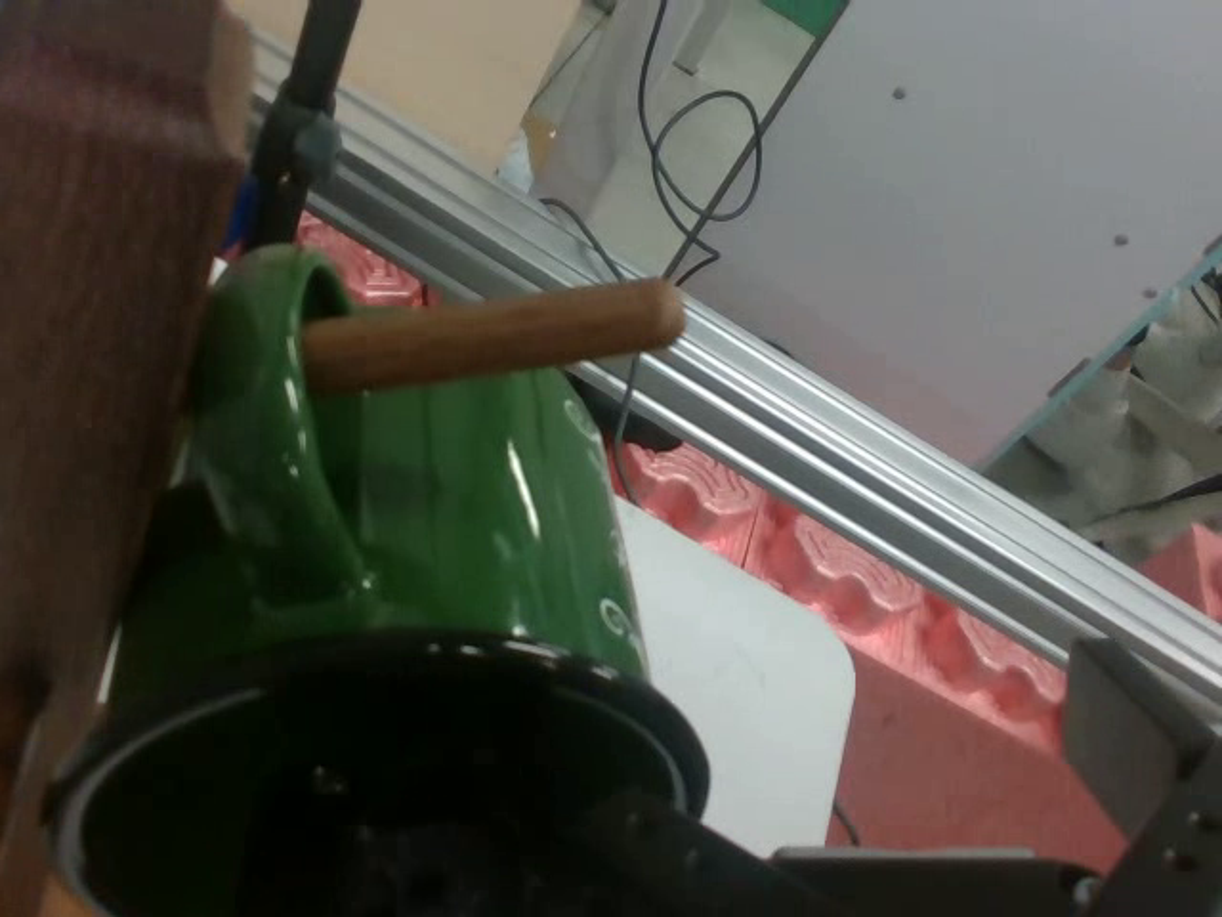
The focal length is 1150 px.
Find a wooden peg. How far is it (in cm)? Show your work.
Pixel: (495, 335)
Edges: (304, 358), (685, 312)
Size in the image = √((685 - 304)² + (358 - 312)²) = 384 px
True size ≈ 4.6 cm
Depth = focal length · true size / size in the image = 1150 · 4.6 / 384 = 13.8 cm
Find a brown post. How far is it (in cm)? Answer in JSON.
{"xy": [96, 381], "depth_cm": 12.8}
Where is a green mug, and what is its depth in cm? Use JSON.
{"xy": [442, 518], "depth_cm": 15.0}
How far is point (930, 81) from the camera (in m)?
0.757
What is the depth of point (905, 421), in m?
0.919
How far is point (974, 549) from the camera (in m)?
0.738
